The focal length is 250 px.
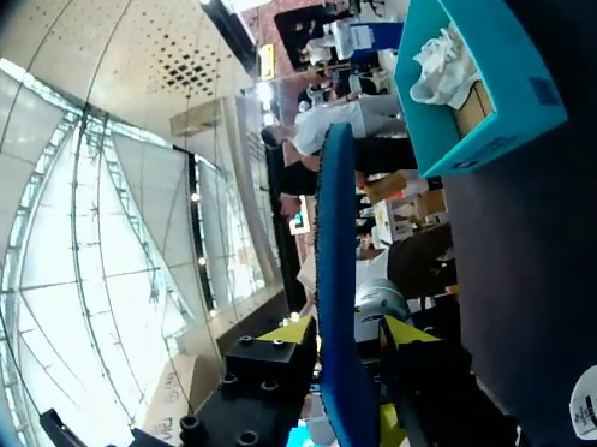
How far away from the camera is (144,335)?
3740 mm

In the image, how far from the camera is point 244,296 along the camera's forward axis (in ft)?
21.519

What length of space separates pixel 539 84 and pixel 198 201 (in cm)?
635.1

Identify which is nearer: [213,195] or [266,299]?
[213,195]

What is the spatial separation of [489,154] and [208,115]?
6.558 m

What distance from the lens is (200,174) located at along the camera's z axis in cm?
595.2

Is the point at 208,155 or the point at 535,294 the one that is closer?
the point at 535,294

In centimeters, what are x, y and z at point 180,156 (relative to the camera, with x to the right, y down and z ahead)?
(-296.1, -159.5, 562.2)

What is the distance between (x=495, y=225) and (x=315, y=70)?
570.5cm

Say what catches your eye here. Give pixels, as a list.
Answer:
- insole [339, 291]

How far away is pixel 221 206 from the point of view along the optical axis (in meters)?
6.455

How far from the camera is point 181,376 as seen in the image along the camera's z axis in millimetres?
4003

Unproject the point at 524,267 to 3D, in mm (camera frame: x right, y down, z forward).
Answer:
(426, 87, 336)

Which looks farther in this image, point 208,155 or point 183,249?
point 208,155

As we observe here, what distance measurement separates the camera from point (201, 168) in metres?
5.985

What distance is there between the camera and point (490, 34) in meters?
0.186

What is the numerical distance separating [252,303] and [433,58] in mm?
7028

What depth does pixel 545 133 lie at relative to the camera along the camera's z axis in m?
0.219
